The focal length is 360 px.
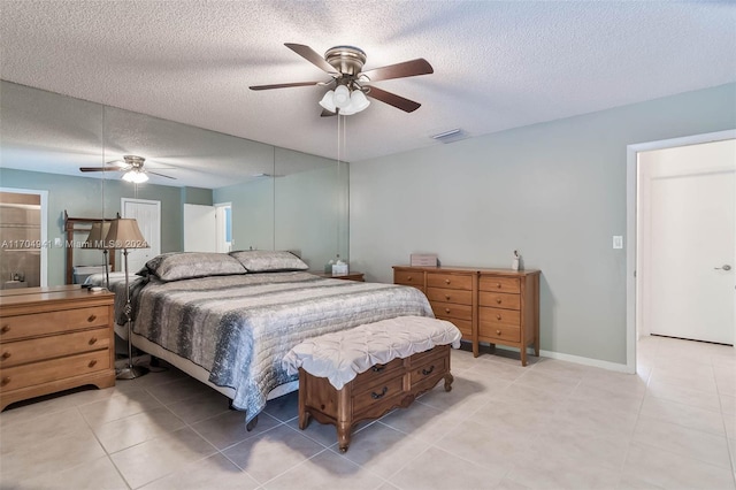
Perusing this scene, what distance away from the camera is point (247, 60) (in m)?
2.50

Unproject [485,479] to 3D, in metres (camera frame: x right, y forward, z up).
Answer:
(0.58, 1.79, -1.15)

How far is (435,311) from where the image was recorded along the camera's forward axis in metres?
4.13

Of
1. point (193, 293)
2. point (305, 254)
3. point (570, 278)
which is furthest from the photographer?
point (305, 254)

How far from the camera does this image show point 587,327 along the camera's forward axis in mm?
3525

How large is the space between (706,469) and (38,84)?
5.08 m

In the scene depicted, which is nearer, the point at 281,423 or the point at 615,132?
the point at 281,423

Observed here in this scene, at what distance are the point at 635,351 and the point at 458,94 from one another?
2.76 m

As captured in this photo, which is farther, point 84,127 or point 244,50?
point 84,127

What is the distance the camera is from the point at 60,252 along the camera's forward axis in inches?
125

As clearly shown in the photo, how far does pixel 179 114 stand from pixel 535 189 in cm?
369

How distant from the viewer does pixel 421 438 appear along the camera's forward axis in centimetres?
216

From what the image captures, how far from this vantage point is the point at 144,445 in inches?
81.2

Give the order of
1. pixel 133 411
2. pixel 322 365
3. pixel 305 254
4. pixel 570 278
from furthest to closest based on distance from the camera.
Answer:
pixel 305 254 > pixel 570 278 > pixel 133 411 > pixel 322 365

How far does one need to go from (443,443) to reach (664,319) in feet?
13.2

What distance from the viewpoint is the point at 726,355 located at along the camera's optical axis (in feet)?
12.2

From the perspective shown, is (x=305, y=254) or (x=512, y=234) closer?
(x=512, y=234)

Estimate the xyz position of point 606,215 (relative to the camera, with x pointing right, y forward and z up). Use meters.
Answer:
(2.25, 3.43, 0.28)

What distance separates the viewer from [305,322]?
245 centimetres

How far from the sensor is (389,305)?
306 cm

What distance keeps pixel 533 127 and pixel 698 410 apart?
2793 millimetres

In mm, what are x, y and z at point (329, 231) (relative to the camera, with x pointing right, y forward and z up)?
(-574, 5418, 197)

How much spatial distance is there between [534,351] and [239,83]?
376cm
